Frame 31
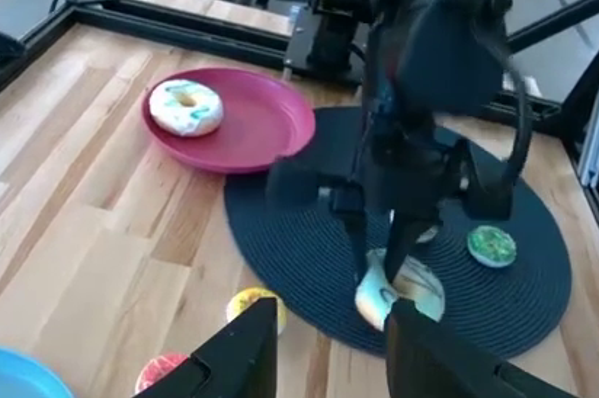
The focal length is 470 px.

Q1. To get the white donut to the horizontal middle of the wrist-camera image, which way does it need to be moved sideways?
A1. right

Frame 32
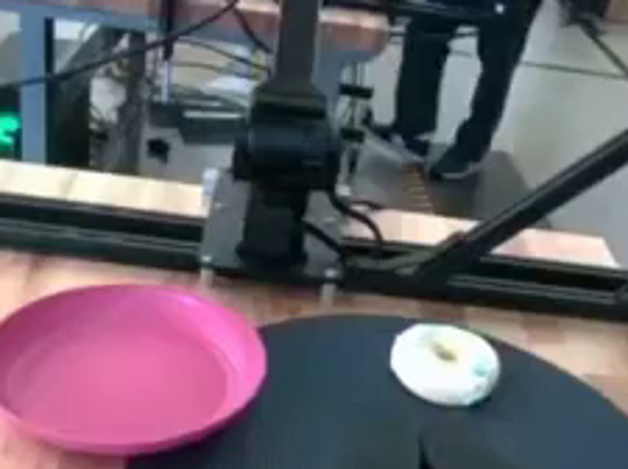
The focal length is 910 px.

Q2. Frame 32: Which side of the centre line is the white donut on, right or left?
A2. right

